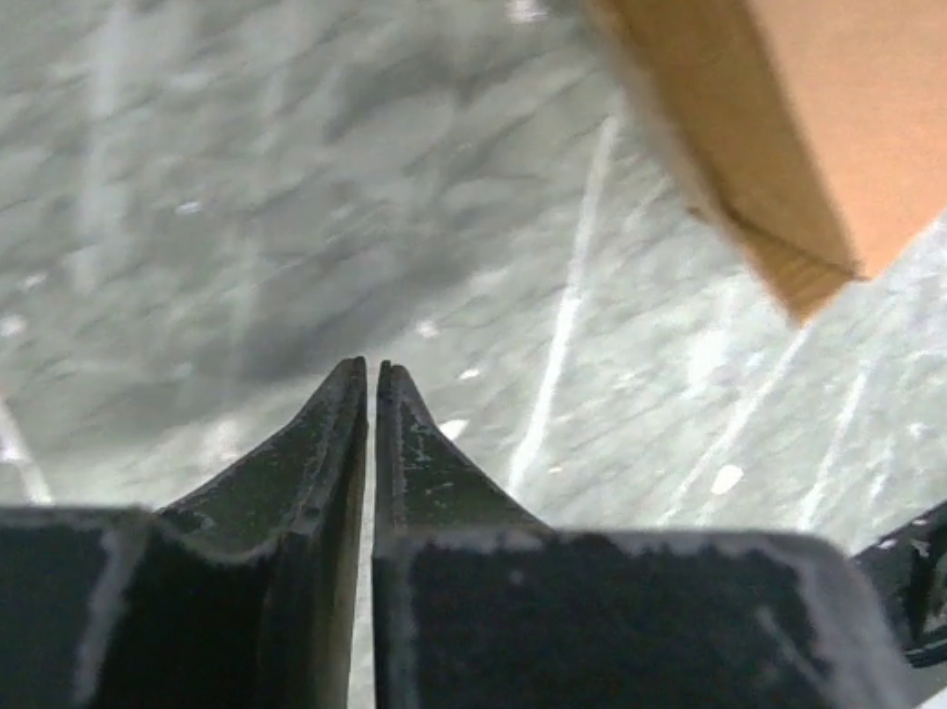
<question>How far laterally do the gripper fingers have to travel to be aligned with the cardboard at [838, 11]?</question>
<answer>right 0.073 metres</answer>
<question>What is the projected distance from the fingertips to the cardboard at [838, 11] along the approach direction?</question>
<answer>0.030 metres</answer>
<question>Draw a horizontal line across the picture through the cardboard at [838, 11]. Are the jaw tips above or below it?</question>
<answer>below</answer>
